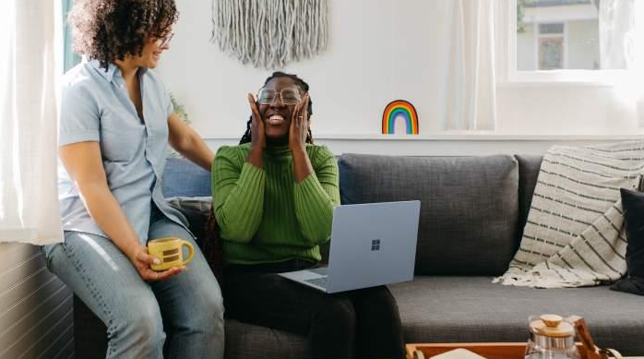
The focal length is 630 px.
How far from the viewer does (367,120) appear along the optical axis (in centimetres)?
276

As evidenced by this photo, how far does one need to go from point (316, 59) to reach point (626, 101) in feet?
4.47

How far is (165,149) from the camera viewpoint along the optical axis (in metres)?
1.81

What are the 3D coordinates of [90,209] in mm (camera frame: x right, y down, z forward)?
(-567, 72, 1557)

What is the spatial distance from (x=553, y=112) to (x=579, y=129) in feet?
0.45

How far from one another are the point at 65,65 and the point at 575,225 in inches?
74.4

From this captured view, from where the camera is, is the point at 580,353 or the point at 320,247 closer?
the point at 580,353

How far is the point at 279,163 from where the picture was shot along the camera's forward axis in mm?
1946

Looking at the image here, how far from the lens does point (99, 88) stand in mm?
1651

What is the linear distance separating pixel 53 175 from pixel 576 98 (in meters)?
2.19

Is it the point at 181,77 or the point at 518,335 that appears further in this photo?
the point at 181,77

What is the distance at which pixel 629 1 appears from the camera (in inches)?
108

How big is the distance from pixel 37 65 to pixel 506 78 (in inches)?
77.6

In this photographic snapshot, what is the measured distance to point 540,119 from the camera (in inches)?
109

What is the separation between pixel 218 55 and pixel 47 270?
128 centimetres

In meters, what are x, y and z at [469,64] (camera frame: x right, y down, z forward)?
(0.61, -0.48, 2.62)

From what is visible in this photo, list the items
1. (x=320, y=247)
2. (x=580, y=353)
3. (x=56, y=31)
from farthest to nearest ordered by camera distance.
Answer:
(x=320, y=247), (x=56, y=31), (x=580, y=353)

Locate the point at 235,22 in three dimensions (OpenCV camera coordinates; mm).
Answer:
(-370, -673, 2721)

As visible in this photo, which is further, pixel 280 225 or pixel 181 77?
pixel 181 77

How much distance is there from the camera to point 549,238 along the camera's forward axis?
2.18 m

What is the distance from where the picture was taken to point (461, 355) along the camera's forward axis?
43.8 inches

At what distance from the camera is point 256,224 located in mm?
1808

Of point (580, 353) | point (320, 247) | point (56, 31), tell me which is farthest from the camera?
point (320, 247)
